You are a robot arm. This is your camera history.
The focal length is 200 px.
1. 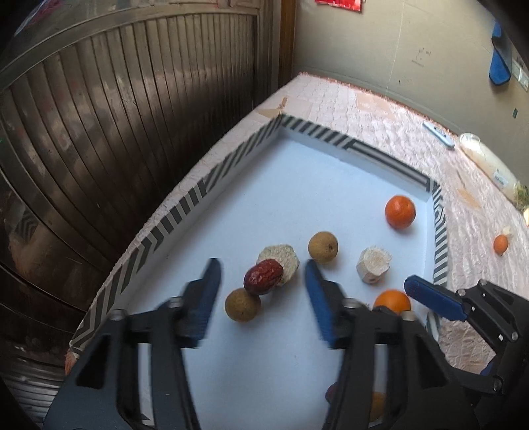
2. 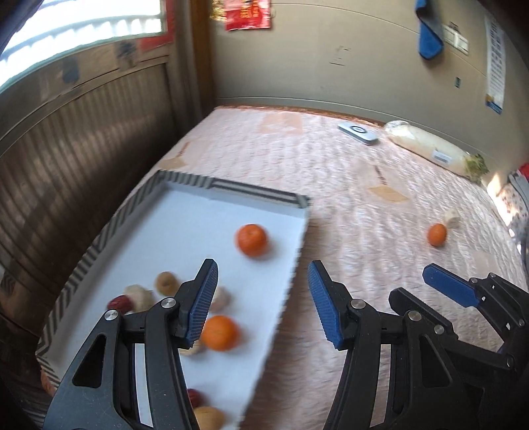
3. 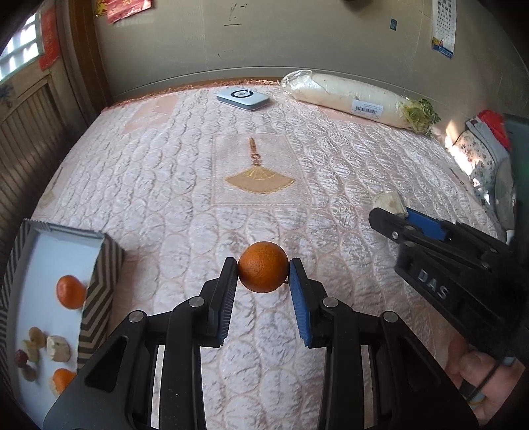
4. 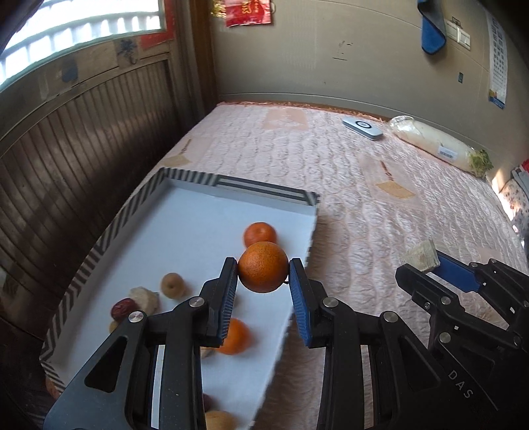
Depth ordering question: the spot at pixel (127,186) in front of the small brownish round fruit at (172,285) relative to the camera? no
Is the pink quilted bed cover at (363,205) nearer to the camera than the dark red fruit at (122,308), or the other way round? dark red fruit
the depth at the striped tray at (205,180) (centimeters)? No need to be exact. 26
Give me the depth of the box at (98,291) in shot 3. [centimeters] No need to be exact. 12
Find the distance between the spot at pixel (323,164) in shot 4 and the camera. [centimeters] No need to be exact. 32
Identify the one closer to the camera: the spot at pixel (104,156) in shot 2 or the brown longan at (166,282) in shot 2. brown longan at (166,282) in shot 2
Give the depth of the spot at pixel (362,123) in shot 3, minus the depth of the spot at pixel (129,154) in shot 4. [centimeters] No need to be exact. -8
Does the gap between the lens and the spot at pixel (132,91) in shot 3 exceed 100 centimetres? no
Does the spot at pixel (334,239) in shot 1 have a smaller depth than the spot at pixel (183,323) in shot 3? no
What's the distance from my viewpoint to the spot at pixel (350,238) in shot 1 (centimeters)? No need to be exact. 17
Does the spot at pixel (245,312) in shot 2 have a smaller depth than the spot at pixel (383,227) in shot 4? yes
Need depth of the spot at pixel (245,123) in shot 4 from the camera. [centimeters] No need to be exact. 44
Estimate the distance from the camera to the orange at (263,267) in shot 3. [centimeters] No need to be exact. 11
